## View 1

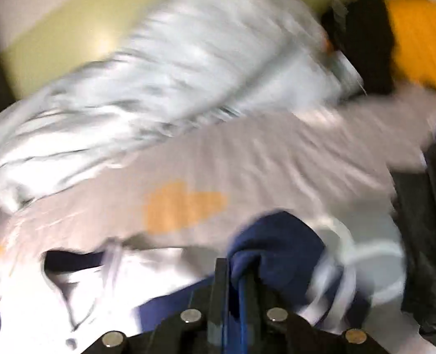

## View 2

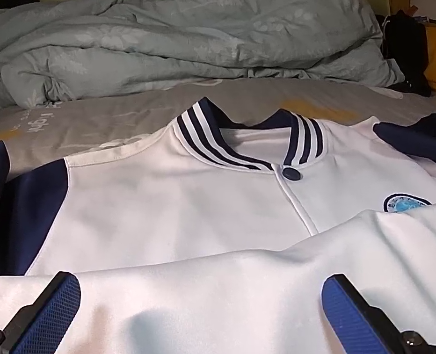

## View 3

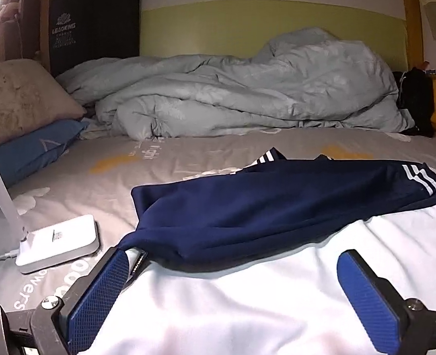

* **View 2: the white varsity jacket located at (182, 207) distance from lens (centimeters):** 22.4
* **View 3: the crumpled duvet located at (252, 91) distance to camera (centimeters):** 75.1
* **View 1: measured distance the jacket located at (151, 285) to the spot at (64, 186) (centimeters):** 45.8
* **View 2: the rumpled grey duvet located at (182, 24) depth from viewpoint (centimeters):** 63.7
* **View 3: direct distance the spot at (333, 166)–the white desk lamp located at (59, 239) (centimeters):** 46.0
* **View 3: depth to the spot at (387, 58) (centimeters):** 97.9
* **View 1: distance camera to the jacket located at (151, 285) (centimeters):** 26.0
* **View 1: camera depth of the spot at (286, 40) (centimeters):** 46.5
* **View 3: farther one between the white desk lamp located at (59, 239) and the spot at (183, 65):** spot at (183, 65)
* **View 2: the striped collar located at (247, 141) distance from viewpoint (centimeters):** 33.0
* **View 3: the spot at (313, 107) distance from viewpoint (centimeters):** 70.5
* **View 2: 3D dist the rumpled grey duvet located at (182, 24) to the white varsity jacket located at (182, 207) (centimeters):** 57.9
